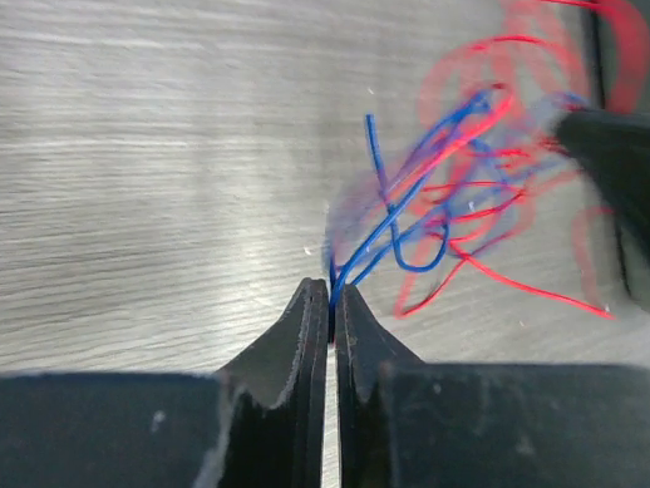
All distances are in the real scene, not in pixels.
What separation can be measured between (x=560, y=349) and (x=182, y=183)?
297 millimetres

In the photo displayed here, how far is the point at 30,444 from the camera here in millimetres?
32

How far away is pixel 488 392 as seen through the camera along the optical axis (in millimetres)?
33

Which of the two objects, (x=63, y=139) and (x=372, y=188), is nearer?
(x=63, y=139)

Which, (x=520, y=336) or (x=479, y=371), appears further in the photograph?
(x=520, y=336)

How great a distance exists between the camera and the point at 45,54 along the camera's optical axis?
0.169 m

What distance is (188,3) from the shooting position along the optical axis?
0.628 feet

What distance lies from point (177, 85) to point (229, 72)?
23 millimetres

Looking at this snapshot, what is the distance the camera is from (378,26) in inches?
9.45

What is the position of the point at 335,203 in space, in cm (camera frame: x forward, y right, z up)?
(23.8, 0.5, 1.9)

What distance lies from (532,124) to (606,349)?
20.6 centimetres

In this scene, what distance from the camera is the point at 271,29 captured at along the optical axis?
0.211 metres

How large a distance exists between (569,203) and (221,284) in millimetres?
259

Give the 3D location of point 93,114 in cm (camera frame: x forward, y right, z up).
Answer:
(17.9, -8.4, 4.7)

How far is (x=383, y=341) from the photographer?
97 mm

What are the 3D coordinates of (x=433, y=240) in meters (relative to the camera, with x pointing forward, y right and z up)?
(0.276, 0.061, 0.002)

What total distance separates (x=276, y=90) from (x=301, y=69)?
1.7 cm

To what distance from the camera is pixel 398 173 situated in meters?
0.257

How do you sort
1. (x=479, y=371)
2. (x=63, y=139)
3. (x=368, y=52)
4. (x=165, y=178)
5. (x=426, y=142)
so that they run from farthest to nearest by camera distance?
1. (x=426, y=142)
2. (x=368, y=52)
3. (x=165, y=178)
4. (x=63, y=139)
5. (x=479, y=371)

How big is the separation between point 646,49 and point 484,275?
7.06 inches

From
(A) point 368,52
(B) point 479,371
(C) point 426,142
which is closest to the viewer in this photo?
(B) point 479,371

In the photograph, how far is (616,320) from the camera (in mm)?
398

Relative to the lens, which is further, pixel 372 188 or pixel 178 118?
pixel 372 188
